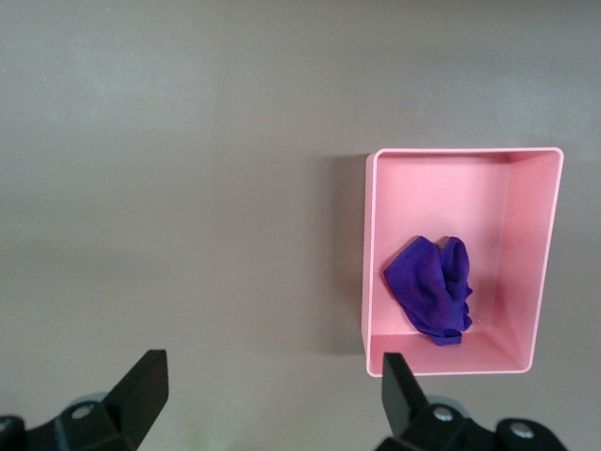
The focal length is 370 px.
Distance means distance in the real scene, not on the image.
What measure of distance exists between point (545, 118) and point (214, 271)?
56.0 centimetres

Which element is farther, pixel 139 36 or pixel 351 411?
pixel 351 411

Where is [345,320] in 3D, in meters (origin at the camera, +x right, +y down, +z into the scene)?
(0.077, 0.160, 0.616)

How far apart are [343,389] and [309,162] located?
403 mm

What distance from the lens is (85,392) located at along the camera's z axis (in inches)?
25.31

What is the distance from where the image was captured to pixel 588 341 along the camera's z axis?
629mm

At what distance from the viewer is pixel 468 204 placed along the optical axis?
572 millimetres

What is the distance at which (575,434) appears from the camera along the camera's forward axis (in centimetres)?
67.3

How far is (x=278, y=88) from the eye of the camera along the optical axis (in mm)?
529

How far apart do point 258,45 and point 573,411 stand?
0.83m

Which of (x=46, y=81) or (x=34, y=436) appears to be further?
(x=46, y=81)

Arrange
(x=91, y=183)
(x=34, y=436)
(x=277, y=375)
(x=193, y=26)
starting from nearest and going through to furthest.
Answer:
(x=34, y=436) → (x=193, y=26) → (x=91, y=183) → (x=277, y=375)

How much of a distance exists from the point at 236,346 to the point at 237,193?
26.2 cm

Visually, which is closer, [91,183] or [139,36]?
[139,36]

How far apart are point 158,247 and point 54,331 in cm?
24.0

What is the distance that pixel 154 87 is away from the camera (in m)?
0.53

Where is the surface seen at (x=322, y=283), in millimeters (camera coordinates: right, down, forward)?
(36, 95, 600)

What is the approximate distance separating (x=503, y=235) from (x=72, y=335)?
733 mm

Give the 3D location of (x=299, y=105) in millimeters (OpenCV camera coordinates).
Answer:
(-1, -175, 534)

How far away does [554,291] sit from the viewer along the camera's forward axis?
607mm

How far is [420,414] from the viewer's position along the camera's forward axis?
0.351 ft

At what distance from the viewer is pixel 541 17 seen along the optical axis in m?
0.51

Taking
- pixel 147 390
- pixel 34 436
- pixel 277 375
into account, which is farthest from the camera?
pixel 277 375
